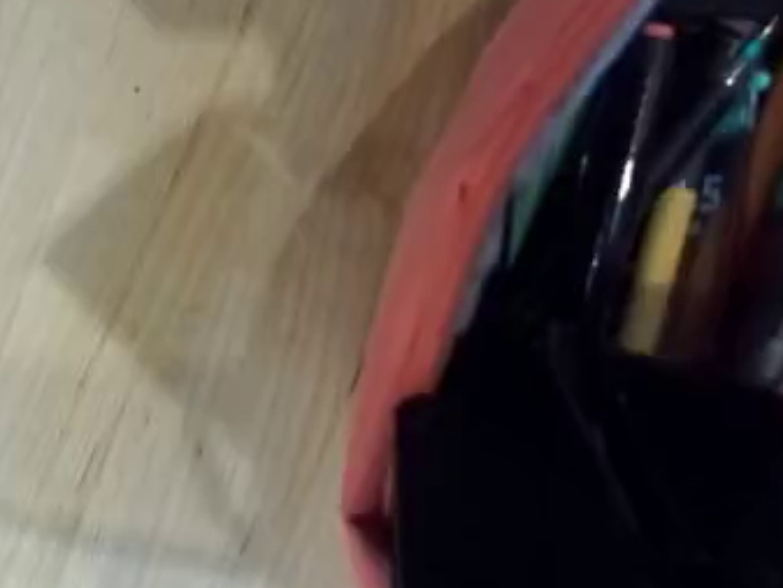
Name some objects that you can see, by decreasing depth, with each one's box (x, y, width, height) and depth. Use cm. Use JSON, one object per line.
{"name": "yellow highlighter", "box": [620, 179, 77, 177], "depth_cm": 19.9}
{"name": "black pen", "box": [586, 21, 90, 300], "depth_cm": 19.2}

